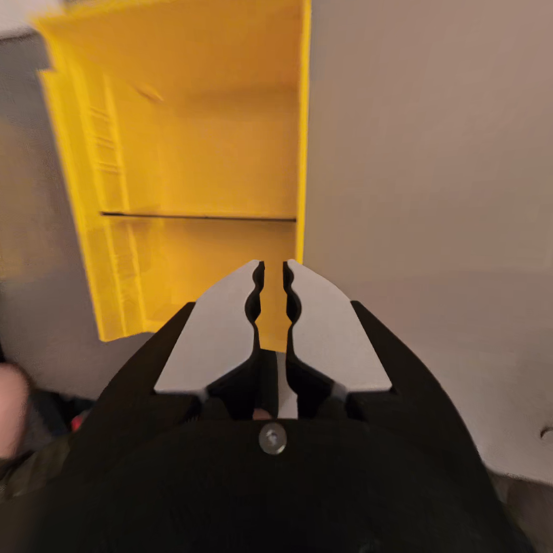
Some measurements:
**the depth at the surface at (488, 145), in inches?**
9 in

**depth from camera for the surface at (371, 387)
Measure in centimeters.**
6 cm

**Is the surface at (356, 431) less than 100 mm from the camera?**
Yes

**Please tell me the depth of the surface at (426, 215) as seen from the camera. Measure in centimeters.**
25 cm

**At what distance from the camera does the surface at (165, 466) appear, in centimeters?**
5 cm

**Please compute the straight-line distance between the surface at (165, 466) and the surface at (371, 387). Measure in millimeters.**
52 mm

